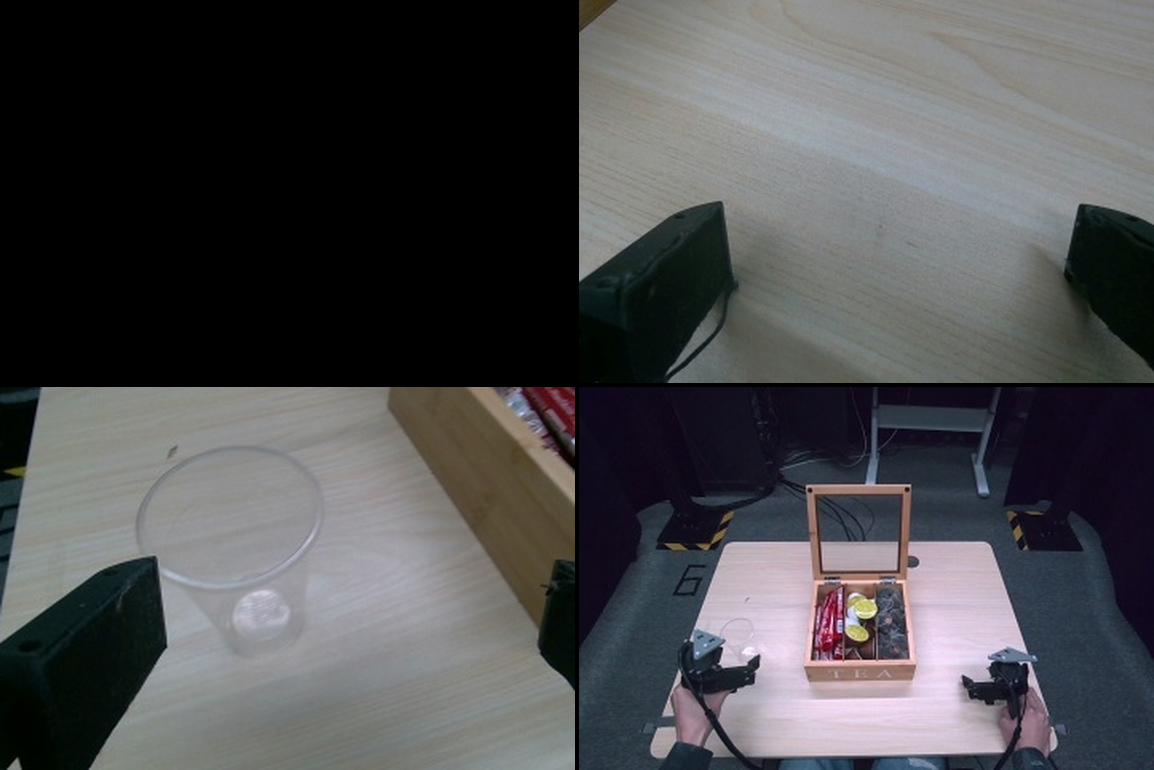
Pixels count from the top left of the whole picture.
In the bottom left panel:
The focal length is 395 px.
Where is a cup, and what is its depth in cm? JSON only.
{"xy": [233, 543], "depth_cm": 19.2}
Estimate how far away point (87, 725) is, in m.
0.065
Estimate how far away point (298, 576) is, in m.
0.156
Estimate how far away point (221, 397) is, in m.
0.351
